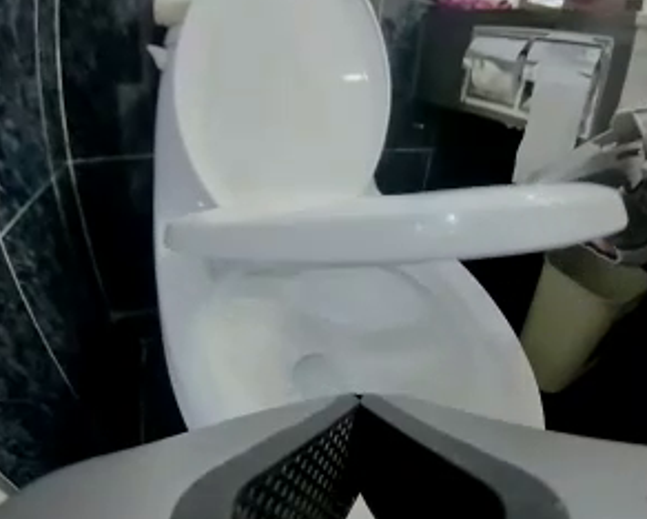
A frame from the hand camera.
The spot at [603, 52] is at a depth of 0.346m.
Comparing how far the spot at [579, 32] and the spot at [526, 41] are from the camera, the nearer is the spot at [579, 32].
The range from the camera to the spot at [136, 18] is 0.519m.
From the viewpoint of this photo, the spot at [240, 65] is 0.449m away.
In the real scene, the spot at [251, 107] and the spot at [136, 18] are separated by 0.351m, point to point.
